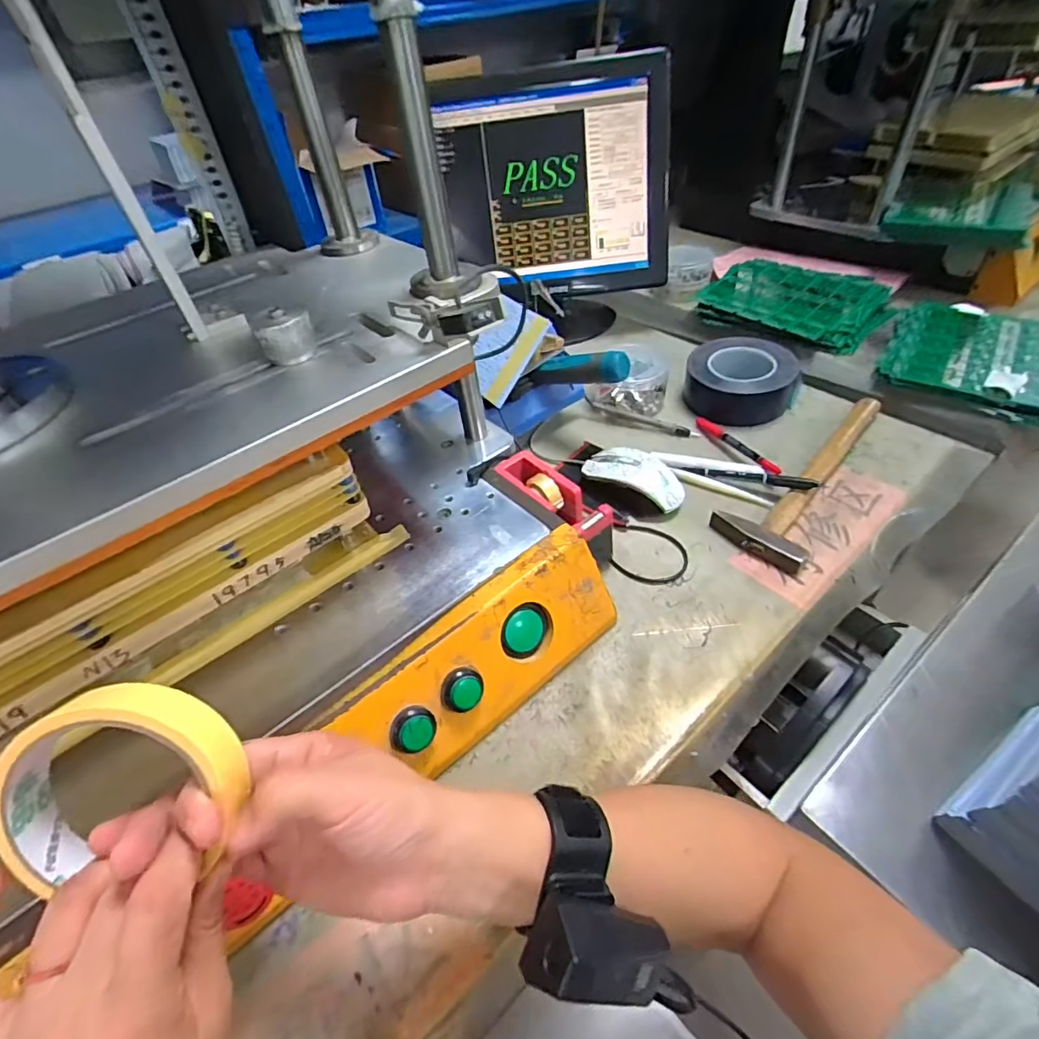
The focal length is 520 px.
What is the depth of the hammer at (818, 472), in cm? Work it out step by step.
Edge pixels: (711, 530), (878, 402)
Real size across the line of sight ≈ 23.1 cm
Size in the image = √((878 − 711)² + (530 − 402)²) = 210 px
Depth = focal length × real size ÷ size in the image = 520 × 23.1 ÷ 210 = 57.2 cm
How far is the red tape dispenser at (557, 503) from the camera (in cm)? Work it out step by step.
Edge pixels: (493, 467), (611, 558)
Real size across the line of sight ≈ 15.0 cm
Size in the image = √((611 − 493)² + (558 − 467)²) = 149 px
Depth = focal length × real size ÷ size in the image = 520 × 15.0 ÷ 149 = 52.3 cm
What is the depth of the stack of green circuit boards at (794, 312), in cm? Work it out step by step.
Edge pixels: (703, 289), (884, 321)
Real size across the line of sight ≈ 29.9 cm
Size in the image = √((884 − 703)² + (321 − 289)²) = 184 px
Depth = focal length × real size ÷ size in the image = 520 × 29.9 ÷ 184 = 84.5 cm
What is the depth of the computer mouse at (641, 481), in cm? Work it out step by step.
Edge pixels: (585, 461), (682, 504)
Real size across the line of sight ≈ 11.8 cm
Size in the image = √((682 − 585)² + (504 − 461)²) = 106 px
Depth = focal length × real size ÷ size in the image = 520 × 11.8 ÷ 106 = 57.9 cm
